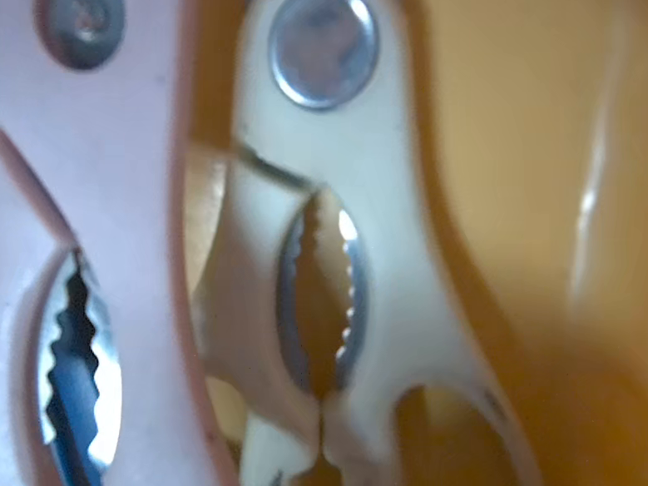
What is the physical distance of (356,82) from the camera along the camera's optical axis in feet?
0.321

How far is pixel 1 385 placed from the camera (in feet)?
0.252

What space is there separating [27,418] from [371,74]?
0.245 feet

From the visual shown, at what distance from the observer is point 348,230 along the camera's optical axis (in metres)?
0.109

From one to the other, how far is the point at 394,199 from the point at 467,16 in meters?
0.030

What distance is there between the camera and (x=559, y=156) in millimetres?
101

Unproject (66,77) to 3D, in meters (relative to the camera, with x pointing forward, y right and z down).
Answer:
(0.071, -0.033, -0.019)

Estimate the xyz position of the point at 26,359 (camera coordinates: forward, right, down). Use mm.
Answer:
(78, -44, 16)

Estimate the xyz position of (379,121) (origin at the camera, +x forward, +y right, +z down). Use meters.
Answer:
(0.099, 0.009, -0.019)

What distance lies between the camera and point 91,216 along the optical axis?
0.242ft

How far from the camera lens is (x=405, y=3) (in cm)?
9.9

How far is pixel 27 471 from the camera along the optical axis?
0.078 m

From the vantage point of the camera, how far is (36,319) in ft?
0.255

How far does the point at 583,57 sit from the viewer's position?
0.097m
